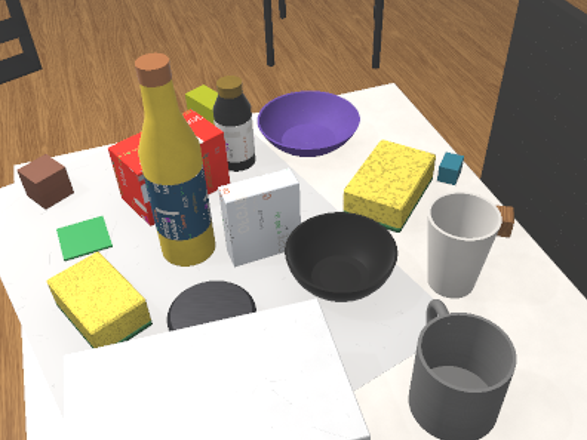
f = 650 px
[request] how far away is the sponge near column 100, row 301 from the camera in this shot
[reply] approx. 0.618 meters
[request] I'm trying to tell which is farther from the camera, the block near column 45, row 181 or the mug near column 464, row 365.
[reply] the block
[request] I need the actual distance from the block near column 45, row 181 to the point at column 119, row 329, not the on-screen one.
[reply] approx. 0.243 meters
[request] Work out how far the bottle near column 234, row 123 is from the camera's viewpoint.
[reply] approx. 0.772 meters
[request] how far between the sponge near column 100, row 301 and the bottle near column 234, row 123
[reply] approx. 0.272 meters
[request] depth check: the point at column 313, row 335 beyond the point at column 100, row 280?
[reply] no
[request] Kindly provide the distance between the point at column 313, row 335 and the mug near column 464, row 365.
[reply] approx. 0.155 meters
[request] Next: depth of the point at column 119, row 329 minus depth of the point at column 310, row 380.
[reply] approx. 0.112 meters
